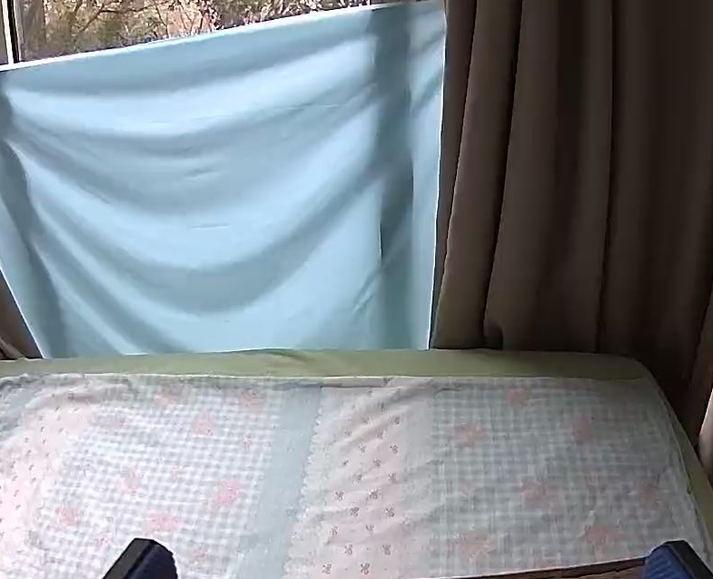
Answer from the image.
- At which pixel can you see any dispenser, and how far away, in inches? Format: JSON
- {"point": null, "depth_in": null}
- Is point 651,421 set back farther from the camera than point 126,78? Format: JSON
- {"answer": false}
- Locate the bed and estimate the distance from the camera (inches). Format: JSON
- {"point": [224, 494], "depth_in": 29.7}
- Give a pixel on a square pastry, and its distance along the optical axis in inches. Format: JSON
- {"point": null, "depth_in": null}
